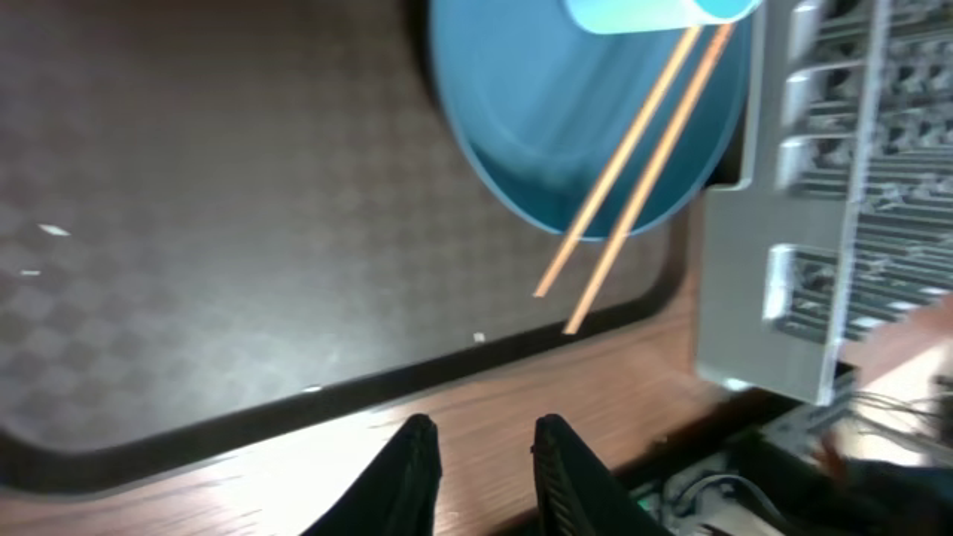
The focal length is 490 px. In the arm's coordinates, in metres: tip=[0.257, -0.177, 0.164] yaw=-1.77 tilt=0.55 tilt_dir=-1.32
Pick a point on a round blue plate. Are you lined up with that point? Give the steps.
Round blue plate: at (544, 84)
Spot straight below the gripper: (313, 265)
Error right in the image ≈ 0.132 m
Error up in the image ≈ 0.095 m
Image right, in the arm's axes = (cos(yaw), sin(yaw)) = (cos(-1.77), sin(-1.77)) = (-0.198, -0.980)
Image up, in the arm's axes = (-sin(yaw), cos(yaw)) = (0.980, -0.198)
Move = error right * image right + error up * image up = 0.132 * (-0.198, -0.980) + 0.095 * (0.980, -0.198) = (0.067, -0.148) m
New position = tip + move = (0.257, -0.177) + (0.067, -0.148) = (0.324, -0.325) m
Length of the move = sqrt(0.067^2 + (-0.148)^2) = 0.162 m
Lined up (within 0.02 m)? 0.162 >= 0.02, so no
